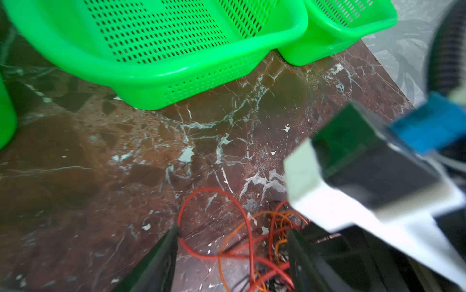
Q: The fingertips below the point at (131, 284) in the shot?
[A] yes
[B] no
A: B
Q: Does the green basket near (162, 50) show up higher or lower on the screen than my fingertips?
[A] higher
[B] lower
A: A
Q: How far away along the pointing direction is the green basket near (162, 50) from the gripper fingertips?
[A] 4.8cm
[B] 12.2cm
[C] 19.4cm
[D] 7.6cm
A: C
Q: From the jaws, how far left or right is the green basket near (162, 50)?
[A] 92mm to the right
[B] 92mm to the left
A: B
